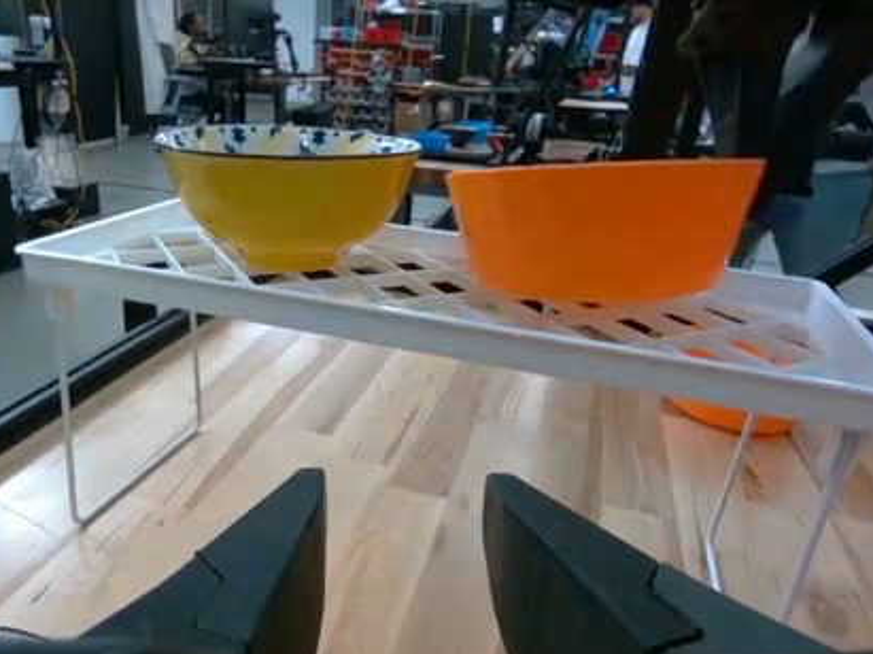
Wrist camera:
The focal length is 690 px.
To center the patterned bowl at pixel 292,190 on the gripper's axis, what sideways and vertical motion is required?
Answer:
The sideways and vertical offset from the gripper's axis to the patterned bowl at pixel 292,190 is 3.7 cm left and 3.6 cm up.
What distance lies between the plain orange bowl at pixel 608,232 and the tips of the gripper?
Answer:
The plain orange bowl at pixel 608,232 is 16.6 cm away.
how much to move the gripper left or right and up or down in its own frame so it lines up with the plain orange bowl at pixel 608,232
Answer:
In the gripper's frame, pointing the fingers straight at the plain orange bowl at pixel 608,232 calls for a shift of 7.6 cm right and 2.5 cm up.
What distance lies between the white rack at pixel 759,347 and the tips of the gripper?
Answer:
The white rack at pixel 759,347 is 21.8 cm away.
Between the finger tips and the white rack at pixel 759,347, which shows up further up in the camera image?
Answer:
In the camera image, the white rack at pixel 759,347 appears further up.
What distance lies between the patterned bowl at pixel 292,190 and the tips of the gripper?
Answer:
The patterned bowl at pixel 292,190 is 19.8 cm away.
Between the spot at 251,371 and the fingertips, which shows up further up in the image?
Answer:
In the image, the spot at 251,371 appears further up.
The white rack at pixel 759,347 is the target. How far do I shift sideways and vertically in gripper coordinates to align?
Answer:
To center the white rack at pixel 759,347 on the tool axis, the gripper moves 14.7 cm right and 2.0 cm down.
